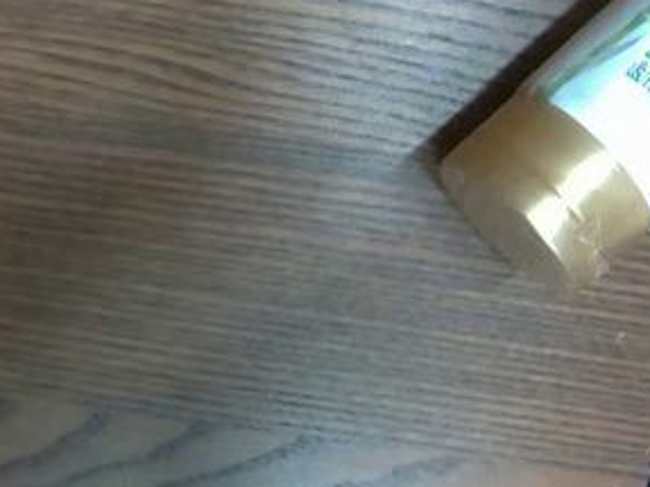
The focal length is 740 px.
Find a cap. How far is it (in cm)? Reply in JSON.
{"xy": [542, 186], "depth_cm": 17.0}
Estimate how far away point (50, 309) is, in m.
0.227
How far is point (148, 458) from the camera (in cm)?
23.4
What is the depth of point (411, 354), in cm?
22.6
